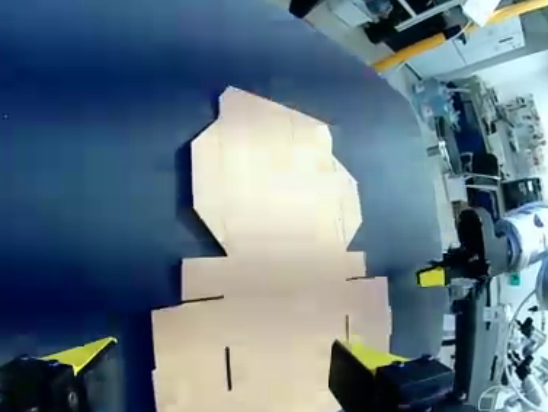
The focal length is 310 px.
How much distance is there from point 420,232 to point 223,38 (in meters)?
0.540

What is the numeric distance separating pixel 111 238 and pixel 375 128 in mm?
500

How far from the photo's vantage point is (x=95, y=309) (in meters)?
0.188

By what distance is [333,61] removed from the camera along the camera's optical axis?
1.670 ft

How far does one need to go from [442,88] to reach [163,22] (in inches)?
154.11

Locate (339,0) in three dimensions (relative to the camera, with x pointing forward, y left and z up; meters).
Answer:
(2.367, -0.682, 1.912)

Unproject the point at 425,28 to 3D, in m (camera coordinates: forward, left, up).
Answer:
(2.982, -1.927, 2.180)

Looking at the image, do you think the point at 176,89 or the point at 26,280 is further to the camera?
the point at 176,89

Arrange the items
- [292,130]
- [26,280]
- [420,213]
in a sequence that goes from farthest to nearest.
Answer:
[420,213] → [292,130] → [26,280]

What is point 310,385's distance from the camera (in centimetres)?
31.8

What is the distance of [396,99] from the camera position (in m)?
0.694

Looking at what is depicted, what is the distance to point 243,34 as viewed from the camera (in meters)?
0.362

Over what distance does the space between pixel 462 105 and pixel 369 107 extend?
434.8 centimetres

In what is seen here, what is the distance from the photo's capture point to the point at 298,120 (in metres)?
0.391

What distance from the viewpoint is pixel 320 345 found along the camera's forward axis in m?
0.340

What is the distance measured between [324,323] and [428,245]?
1.380 feet

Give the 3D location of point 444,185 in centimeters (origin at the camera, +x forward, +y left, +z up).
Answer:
(348.5, -217.6, 29.8)

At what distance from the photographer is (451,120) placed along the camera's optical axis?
11.000 ft

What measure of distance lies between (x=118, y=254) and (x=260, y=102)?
23.6 centimetres

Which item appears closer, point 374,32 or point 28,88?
point 28,88

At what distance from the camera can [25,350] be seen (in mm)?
143

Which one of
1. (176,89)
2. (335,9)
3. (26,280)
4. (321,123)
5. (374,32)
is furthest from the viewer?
(374,32)
